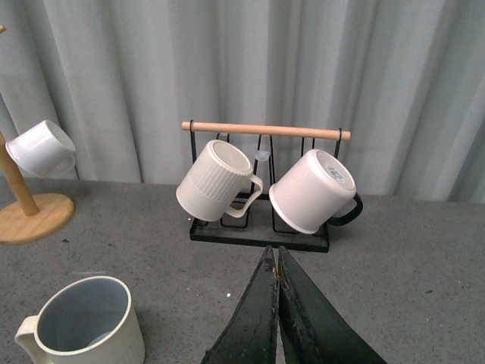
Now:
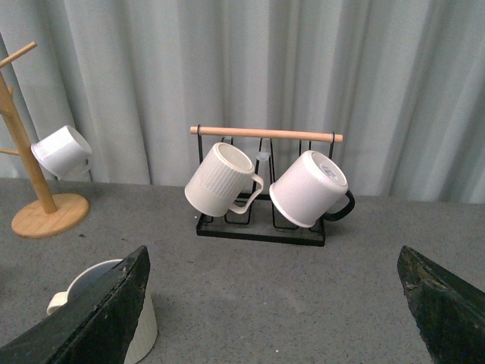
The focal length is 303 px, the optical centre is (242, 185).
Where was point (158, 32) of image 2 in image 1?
[146, 17]
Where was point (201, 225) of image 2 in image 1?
[195, 229]
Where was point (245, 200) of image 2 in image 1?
[243, 201]
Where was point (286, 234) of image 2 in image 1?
[286, 239]
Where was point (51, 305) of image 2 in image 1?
[20, 332]
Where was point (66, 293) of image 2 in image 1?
[38, 317]
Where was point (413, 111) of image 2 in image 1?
[424, 105]
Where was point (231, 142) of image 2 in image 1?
[227, 139]
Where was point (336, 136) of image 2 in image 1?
[343, 133]
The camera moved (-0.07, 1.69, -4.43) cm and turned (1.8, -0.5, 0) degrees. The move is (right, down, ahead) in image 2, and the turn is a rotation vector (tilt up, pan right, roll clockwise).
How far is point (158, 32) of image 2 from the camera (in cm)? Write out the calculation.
Match in image 1: (146, 17)
Lens distortion: small
Without the rotation = (146, 17) rotated by (-1.8, 0.5, 0) degrees = (150, 30)
Parallax in x = 150 - 158 = -8 px, too small to triangulate
Depth by eye ≈ 52.7 cm
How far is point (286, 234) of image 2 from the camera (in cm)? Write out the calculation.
Match in image 1: (286, 239)
Lens distortion: small
Without the rotation = (286, 239) rotated by (-1.8, 0.5, 0) degrees = (289, 249)
Parallax in y = 249 - 234 = 15 px
Pixels from centre = 249 - 185 = 64 px
Depth = (focal length × move down - pixels from centre × move ahead) / parallax = (303 × 1.69 - 64 × (-4.43)) / 15 = (512.07 - (-283.52)) / 15 = 795.59 / 15 = 53.0 cm
